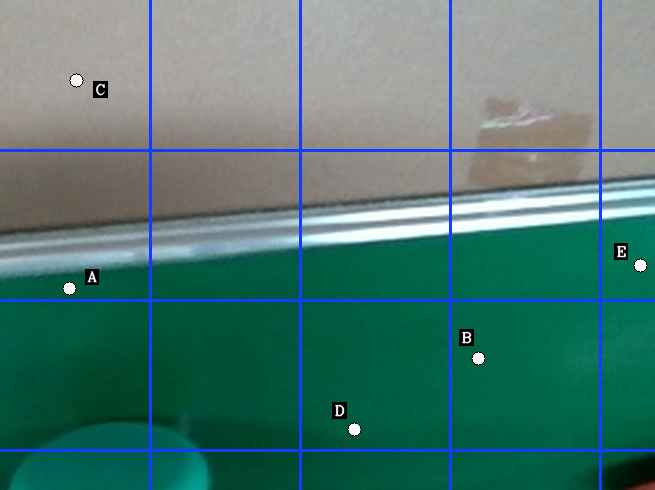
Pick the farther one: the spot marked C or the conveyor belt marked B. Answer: the spot marked C
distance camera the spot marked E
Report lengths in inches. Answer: 7.3 inches
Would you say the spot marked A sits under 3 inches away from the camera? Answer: no
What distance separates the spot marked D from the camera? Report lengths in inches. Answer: 7.4 inches
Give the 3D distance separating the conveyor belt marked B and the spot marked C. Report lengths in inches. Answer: 4.9 inches
